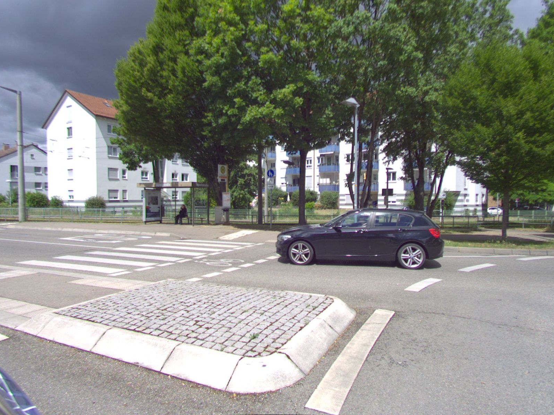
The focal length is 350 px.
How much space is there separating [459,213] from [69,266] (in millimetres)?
41010

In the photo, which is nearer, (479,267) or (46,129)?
(479,267)

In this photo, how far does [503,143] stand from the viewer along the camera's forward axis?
11659 mm

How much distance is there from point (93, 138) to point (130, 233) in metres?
30.7

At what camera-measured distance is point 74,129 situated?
44.8m

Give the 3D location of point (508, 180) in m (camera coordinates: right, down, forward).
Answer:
(7.87, -0.91, 11.82)

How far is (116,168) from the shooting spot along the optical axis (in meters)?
44.5

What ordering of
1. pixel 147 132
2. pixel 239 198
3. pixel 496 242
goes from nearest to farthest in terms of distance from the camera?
pixel 496 242 < pixel 147 132 < pixel 239 198

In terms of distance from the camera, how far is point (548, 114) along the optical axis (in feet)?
34.4

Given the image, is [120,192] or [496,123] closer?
[496,123]

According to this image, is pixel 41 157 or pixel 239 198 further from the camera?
pixel 41 157

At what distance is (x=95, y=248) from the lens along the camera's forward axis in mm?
12095

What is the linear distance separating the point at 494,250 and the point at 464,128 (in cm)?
413

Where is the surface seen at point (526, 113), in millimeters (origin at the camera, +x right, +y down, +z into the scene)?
(7616, -2786, 10575)

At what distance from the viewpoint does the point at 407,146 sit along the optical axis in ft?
61.7

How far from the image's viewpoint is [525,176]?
12.0 m

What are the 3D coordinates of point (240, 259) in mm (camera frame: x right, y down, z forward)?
(-1029, 1412, 9599)

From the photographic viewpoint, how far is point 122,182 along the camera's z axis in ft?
148

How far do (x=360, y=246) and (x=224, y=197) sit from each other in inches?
491

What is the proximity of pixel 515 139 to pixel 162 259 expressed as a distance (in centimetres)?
1158

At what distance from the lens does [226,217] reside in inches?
768

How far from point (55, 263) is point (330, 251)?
23.4ft

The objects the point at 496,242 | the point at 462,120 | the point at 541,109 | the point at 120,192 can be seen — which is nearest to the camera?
the point at 541,109
